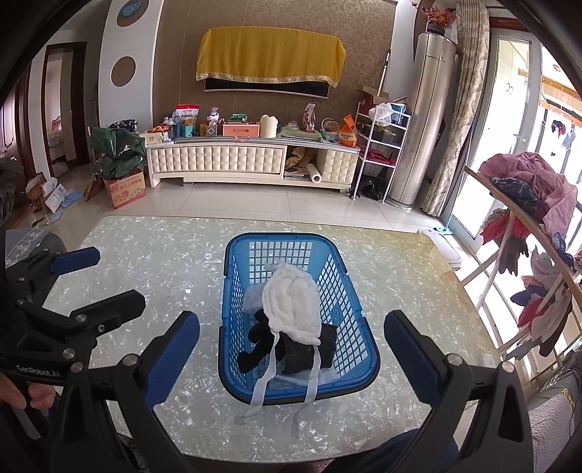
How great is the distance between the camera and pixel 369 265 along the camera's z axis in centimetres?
54.3

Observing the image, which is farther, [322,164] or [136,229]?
[322,164]

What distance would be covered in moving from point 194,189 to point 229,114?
0.709m

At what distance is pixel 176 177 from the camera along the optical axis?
5.073 feet

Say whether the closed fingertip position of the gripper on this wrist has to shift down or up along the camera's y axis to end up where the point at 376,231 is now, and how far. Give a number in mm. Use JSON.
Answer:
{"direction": "up", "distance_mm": 87}

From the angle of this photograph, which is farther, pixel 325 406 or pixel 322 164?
pixel 322 164

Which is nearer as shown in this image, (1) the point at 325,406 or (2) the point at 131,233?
(1) the point at 325,406

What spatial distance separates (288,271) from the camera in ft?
1.145

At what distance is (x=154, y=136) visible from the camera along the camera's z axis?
4.140ft

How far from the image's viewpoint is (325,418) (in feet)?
0.860

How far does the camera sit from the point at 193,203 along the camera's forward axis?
4.744 feet

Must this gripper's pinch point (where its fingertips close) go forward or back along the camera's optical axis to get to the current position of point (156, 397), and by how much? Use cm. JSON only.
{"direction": "back", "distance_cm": 7.3}

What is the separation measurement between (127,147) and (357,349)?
1789 mm

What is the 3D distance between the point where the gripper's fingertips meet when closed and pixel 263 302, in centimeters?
17.5

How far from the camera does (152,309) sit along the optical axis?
36.2 centimetres

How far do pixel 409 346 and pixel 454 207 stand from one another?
218.0cm

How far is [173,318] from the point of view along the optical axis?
0.357 m

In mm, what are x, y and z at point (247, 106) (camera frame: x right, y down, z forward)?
(-375, -1170, 1562)

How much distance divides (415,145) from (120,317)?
200.1 cm

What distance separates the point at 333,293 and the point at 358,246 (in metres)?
0.279

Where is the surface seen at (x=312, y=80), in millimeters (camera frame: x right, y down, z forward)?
(152, -1324, 1397)

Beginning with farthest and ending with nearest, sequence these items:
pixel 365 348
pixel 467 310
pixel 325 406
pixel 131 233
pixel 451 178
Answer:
pixel 451 178 → pixel 131 233 → pixel 467 310 → pixel 325 406 → pixel 365 348

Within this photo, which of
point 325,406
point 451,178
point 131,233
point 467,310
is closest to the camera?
point 325,406

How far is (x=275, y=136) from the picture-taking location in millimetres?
1490

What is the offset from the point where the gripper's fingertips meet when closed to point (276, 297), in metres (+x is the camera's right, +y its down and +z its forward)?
(-0.024, 0.034, 0.177)

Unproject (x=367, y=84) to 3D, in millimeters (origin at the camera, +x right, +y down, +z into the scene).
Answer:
(647, -1405, 1470)

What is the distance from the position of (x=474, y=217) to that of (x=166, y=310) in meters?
2.163
